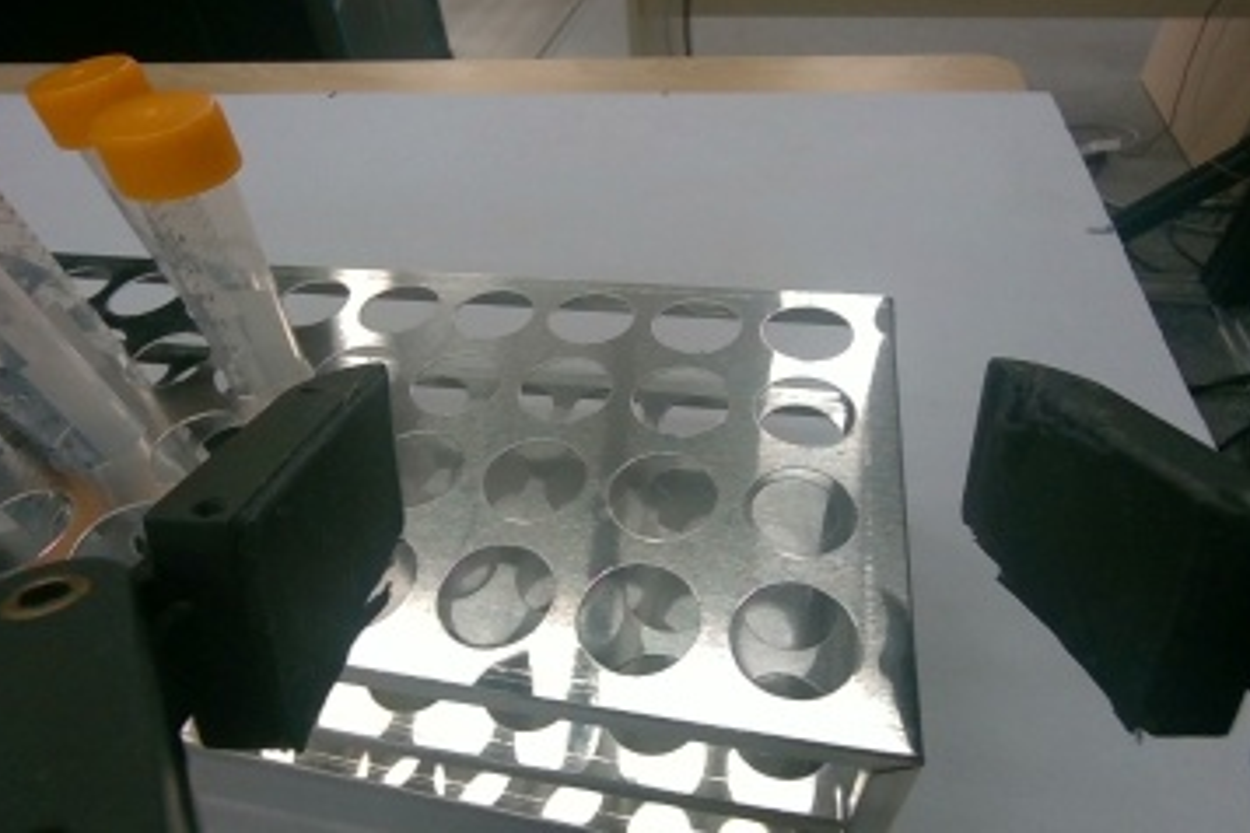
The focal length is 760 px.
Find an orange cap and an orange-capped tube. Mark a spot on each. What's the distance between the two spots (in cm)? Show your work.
Orange cap: pixel (71, 92), depth ≈ 14.4 cm
Orange-capped tube: pixel (162, 138), depth ≈ 12.3 cm
Offset in the image plane ≈ 3.4 cm
Depth offset = 14.4 - 12.3 = 2.1 cm
Distance = √(offset in the image plane² + depth offset²) = √(3.4² + 2.1²) = 4.0 cm
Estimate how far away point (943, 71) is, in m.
0.460
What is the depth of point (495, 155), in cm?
38.7
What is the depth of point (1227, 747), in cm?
16.6
